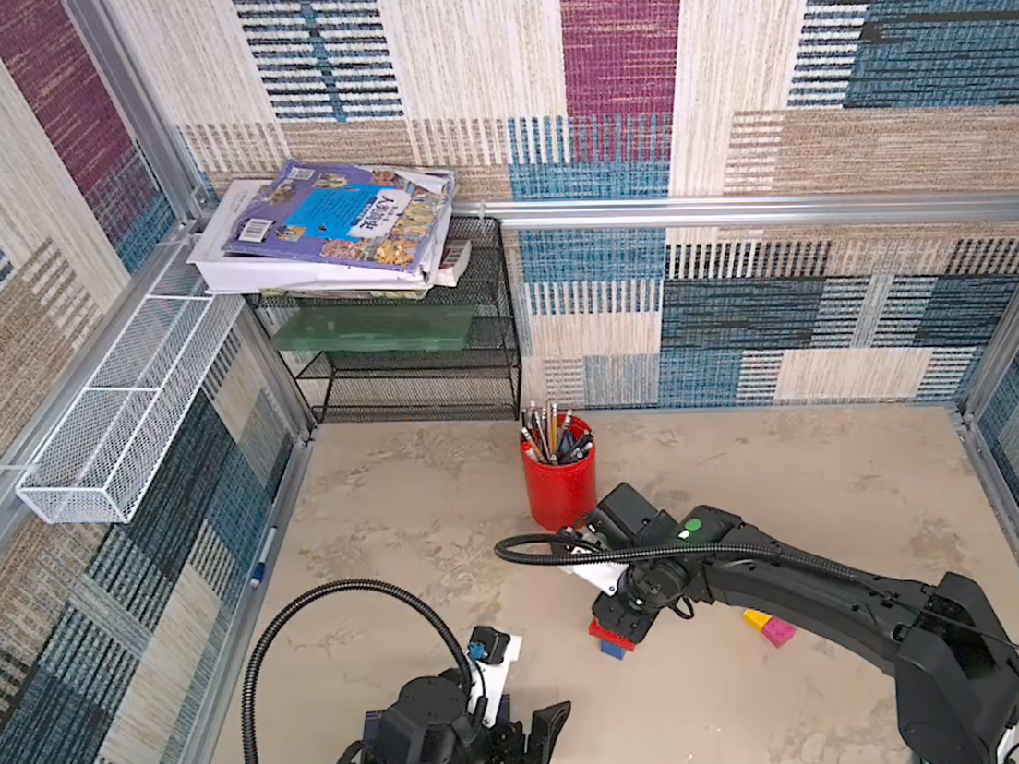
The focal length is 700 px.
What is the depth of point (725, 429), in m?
1.222
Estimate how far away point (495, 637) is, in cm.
67.7
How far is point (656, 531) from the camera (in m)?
0.697
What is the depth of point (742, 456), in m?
1.173
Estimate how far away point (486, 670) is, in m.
0.678
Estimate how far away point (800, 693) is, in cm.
91.8
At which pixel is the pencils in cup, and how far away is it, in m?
(550, 435), 1.023 m
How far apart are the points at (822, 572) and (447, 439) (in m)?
0.795
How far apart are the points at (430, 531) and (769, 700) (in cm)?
55.6
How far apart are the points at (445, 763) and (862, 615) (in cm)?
37.8
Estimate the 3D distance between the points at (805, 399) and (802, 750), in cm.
63.9
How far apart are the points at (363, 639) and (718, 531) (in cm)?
57.1
